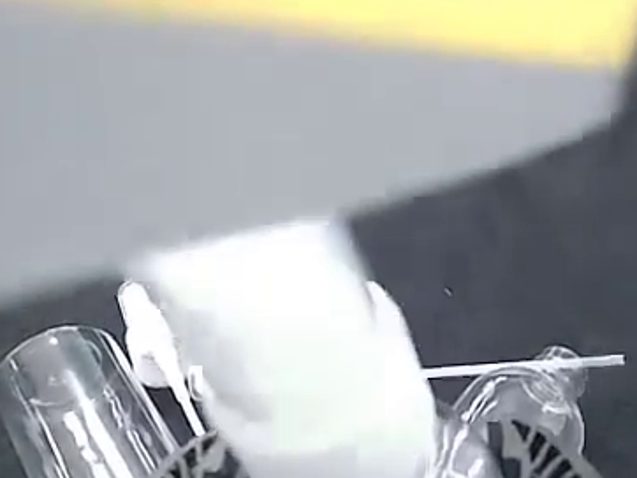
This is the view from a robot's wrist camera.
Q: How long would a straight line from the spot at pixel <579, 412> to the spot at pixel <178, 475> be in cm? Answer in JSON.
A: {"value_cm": 18.3}
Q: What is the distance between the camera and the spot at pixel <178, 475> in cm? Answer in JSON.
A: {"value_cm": 10.9}
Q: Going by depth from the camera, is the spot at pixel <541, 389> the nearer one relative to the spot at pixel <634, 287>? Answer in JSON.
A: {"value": true}
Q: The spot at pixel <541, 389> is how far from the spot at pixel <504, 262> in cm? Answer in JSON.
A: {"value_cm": 6.8}
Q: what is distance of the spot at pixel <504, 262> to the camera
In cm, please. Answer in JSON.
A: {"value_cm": 30.7}
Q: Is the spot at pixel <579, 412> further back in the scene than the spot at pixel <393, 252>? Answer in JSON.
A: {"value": false}
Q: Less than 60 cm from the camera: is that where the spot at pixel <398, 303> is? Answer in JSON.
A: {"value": true}
